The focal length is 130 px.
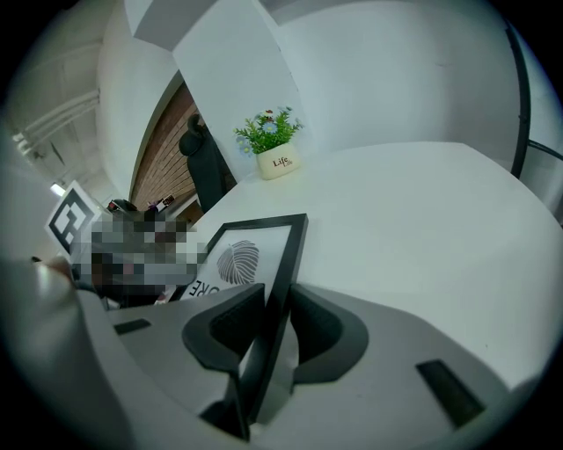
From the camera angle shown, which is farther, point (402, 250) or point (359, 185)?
point (359, 185)

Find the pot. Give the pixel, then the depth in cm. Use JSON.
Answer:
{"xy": [280, 162], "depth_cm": 33.5}

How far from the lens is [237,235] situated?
188 millimetres

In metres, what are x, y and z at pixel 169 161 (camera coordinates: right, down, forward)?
(-1.085, -0.591, 1.002)

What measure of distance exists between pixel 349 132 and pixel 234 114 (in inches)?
15.99

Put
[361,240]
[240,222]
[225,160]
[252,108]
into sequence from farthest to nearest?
[225,160] → [252,108] → [240,222] → [361,240]

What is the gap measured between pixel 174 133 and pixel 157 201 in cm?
79.9

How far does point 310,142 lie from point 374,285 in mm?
437

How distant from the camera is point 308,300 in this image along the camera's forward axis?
0.260 ft

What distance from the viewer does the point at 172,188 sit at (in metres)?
1.299

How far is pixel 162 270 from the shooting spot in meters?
0.118

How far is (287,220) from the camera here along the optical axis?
0.165 m

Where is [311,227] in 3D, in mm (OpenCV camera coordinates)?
(39, 7, 166)

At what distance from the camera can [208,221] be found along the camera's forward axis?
309 millimetres

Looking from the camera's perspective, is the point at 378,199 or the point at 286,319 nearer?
the point at 286,319

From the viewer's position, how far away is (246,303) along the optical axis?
0.079 m

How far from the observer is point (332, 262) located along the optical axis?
0.392ft

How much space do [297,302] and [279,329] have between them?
34 millimetres
